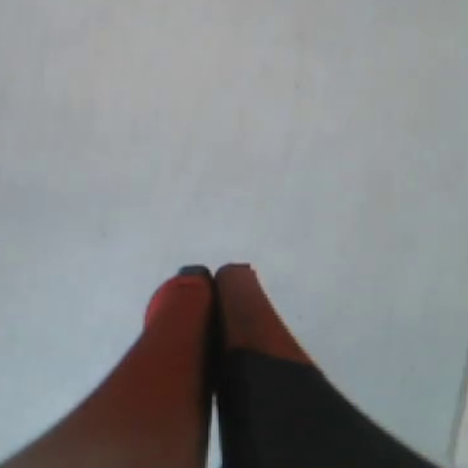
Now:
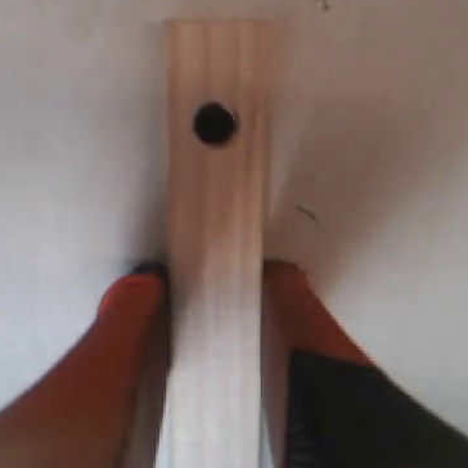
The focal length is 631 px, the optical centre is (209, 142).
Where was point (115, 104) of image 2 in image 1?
[455, 227]
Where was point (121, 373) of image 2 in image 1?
on the gripper
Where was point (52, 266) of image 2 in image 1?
[404, 307]
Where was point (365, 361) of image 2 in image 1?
on the gripper
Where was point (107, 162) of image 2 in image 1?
[445, 256]
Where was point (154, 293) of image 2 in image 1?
on the gripper
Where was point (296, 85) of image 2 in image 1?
out of view
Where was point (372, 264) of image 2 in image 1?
out of view
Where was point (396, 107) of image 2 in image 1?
out of view
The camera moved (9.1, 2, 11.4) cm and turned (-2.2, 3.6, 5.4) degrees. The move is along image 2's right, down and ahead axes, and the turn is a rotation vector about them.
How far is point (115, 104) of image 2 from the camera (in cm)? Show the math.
In image 1: (455, 227)
Lens distortion: small
Corrected for the turn = (455, 227) rotated by (2.2, -3.6, -5.4) degrees = (415, 180)
Shift in x = 415 - 115 = 300 px
Pixels from centre = 415 - 209 = 206 px
Depth = (focal length · move right - pixels from centre · move ahead) / shift = (631 · 9.1 - 206 · 11.4) / 300 = (5742.1 - 2348.4) / 300 = 3393.7 / 300 = 11.3 cm
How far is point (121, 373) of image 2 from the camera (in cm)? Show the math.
In image 1: it moves with the camera, so can't triangulate
Depth by eye ≈ 7.9 cm
